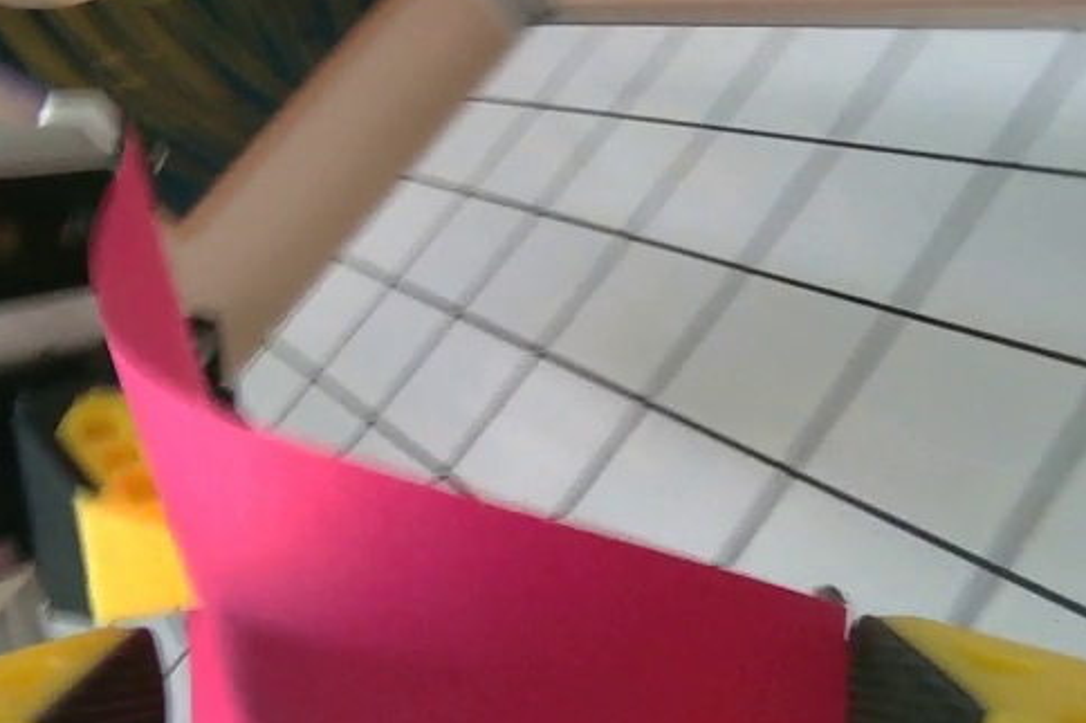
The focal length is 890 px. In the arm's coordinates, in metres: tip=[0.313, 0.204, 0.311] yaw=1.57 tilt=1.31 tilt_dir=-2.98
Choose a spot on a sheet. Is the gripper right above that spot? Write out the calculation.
Sheet: pixel (510, 667)
Where the gripper would land: (503, 669)
Offset right in the image: about 0.002 m
Offset up in the image: about -0.002 m
Image right, in the arm's axes = (cos(yaw), sin(yaw)) = (cos(1.57), sin(1.57)) = (0.001, 1.000)
Image up, in the arm's axes = (-sin(yaw), cos(yaw)) = (-1.000, 0.001)
Move = offset right * image right + offset up * image up = 0.002 * (0.001, 1.000) + (-0.002) * (-1.000, 0.001) = (0.002, 0.002) m
Target = tip + move = (0.313, 0.204) + (0.002, 0.002) = (0.315, 0.206) m
Length of the move = sqrt(0.002^2 + 0.002^2) = 0.003 m
Lined up (within 0.02 m)? 0.003 < 0.02, so yes
